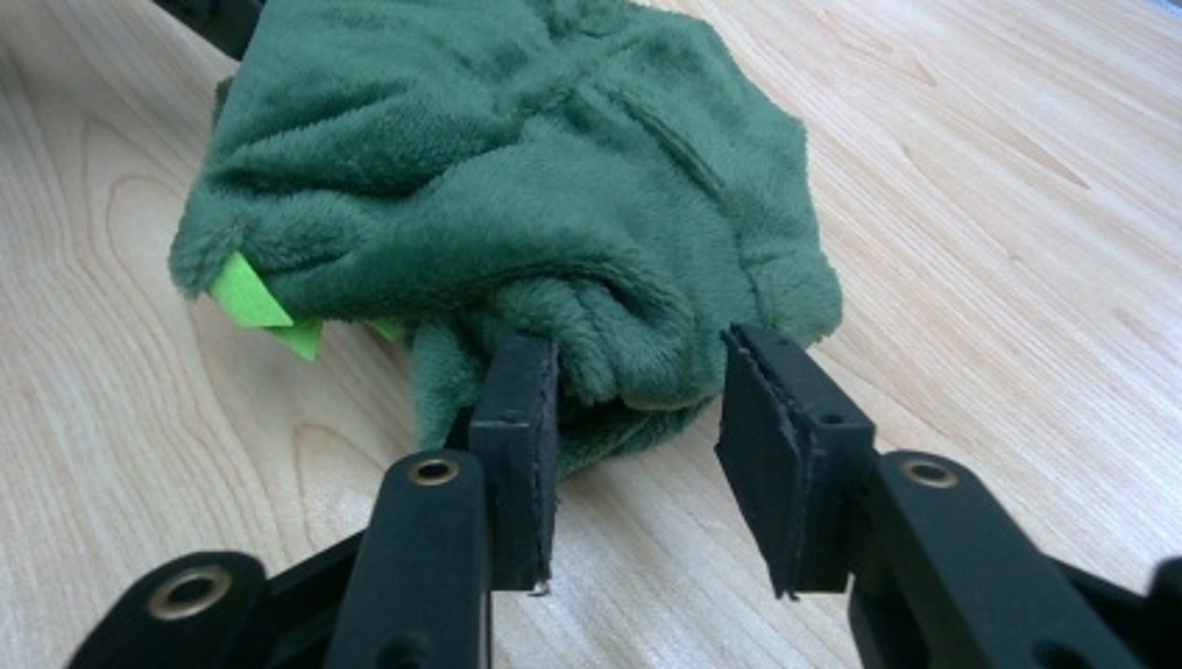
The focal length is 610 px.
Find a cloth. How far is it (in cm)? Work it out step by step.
Position in the image: (531, 168)
Opposite edges: (177, 235), (818, 235)
Size in pixels = 818 − 177 = 641 px
Actual size ≈ 13.2 cm
Depth = focal length × actual size ÷ size in pixels = 610 × 13.2 ÷ 641 = 12.6 cm
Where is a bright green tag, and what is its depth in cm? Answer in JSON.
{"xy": [257, 299], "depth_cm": 11.2}
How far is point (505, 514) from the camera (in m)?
0.074
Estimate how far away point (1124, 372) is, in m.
0.189
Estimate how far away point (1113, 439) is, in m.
0.175
